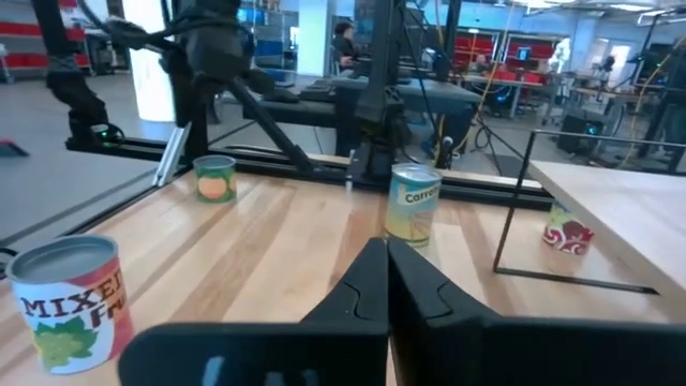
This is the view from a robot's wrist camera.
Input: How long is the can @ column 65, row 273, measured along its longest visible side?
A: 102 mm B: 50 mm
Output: A
